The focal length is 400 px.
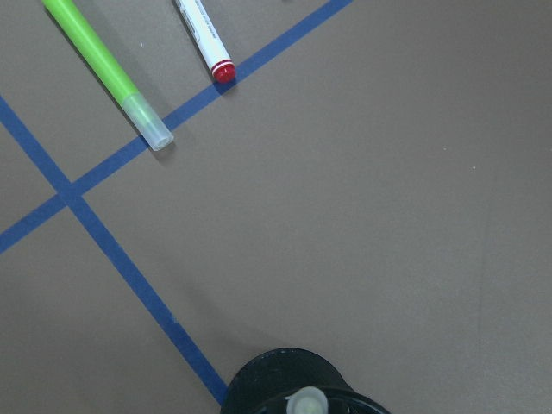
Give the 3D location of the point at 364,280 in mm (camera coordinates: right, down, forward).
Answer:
(58, 47, 263)

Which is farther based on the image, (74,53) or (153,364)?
(74,53)

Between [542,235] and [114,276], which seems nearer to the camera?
[114,276]

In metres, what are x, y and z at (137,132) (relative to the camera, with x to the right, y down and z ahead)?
(-0.090, -0.050, 0.262)

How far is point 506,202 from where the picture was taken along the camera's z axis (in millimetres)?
280

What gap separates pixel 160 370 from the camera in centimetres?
24.3

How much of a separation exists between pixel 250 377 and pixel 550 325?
0.21 meters

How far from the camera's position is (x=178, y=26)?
0.899 ft

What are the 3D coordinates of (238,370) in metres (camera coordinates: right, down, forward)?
(-0.023, 0.100, 0.248)

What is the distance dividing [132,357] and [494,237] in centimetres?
25.0

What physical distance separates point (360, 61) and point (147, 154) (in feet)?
0.53

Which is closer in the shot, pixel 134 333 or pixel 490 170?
pixel 134 333

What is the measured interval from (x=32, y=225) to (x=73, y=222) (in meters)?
0.03

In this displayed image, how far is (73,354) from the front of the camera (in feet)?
0.79

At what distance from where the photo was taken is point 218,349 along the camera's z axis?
0.813ft

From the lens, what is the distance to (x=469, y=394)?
0.853 feet

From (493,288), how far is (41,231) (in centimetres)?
29.6

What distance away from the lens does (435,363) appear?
0.26 m

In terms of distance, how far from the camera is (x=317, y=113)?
0.902 feet

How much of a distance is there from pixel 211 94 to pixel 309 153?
0.08 meters

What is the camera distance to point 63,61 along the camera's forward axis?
0.26 meters
